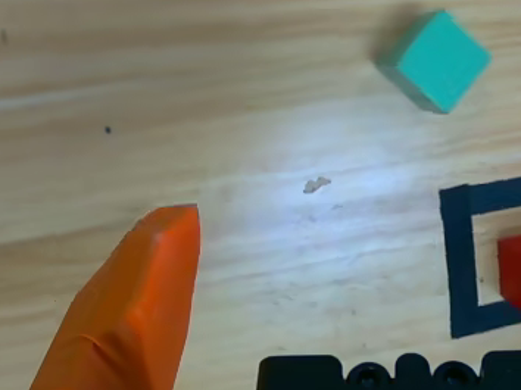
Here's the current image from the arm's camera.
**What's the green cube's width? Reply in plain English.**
A gripper closing on the green cube needs an opening of about 0.044 metres.

